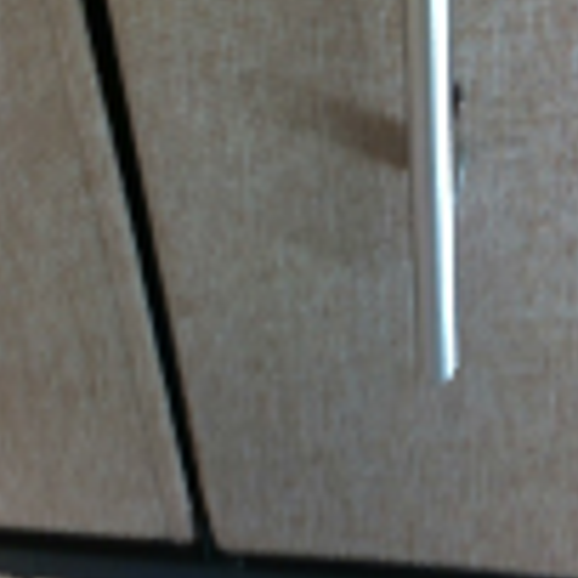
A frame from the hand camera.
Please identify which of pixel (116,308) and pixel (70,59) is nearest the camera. pixel (70,59)
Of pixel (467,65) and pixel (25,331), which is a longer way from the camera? pixel (25,331)
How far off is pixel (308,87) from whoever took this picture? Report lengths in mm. 207 mm
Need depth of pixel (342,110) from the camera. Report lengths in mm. 207 mm
